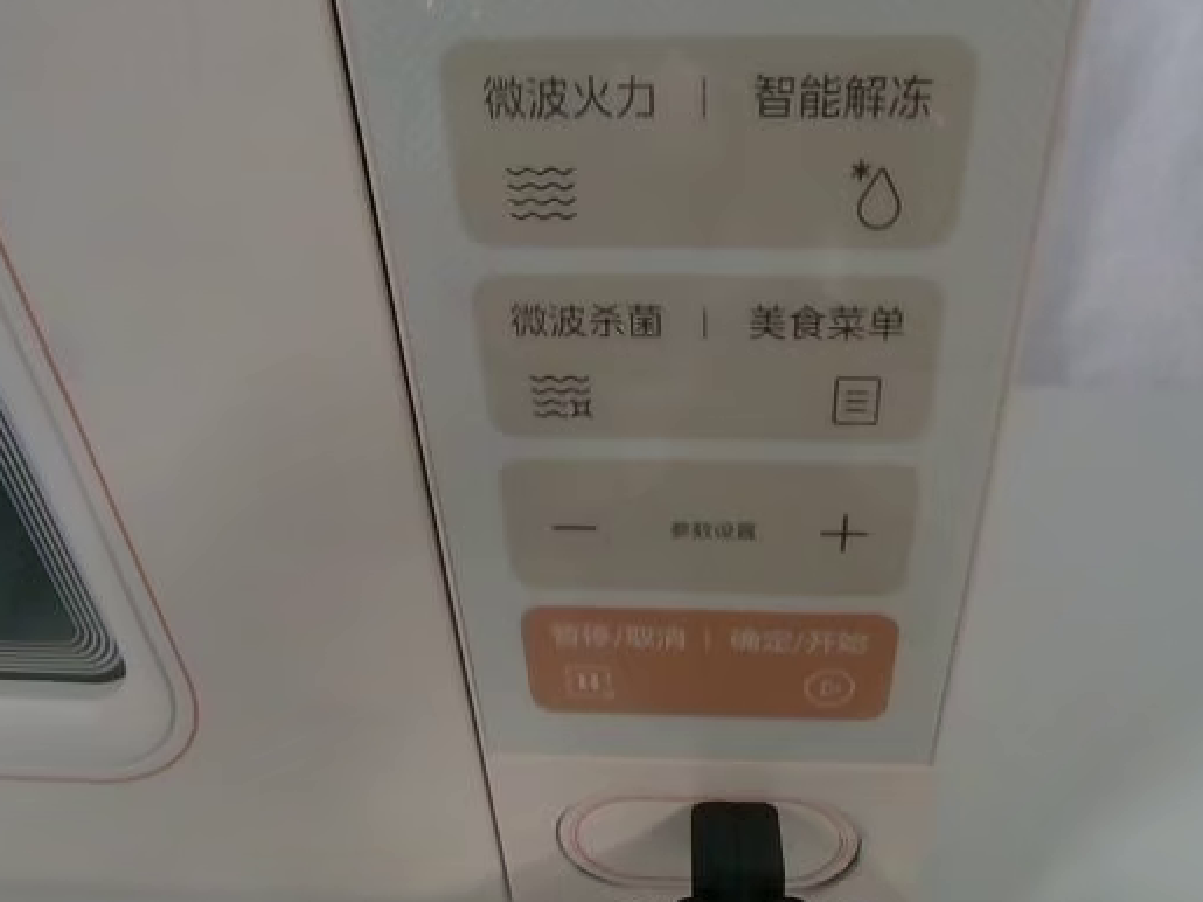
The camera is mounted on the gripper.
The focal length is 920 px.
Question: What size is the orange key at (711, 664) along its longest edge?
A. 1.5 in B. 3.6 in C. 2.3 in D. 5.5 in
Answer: C

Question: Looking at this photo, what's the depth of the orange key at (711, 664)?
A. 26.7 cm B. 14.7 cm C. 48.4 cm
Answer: B

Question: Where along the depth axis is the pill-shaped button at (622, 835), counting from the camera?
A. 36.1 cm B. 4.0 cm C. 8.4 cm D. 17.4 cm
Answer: D

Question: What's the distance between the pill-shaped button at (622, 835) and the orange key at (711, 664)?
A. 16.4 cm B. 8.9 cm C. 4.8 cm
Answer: C

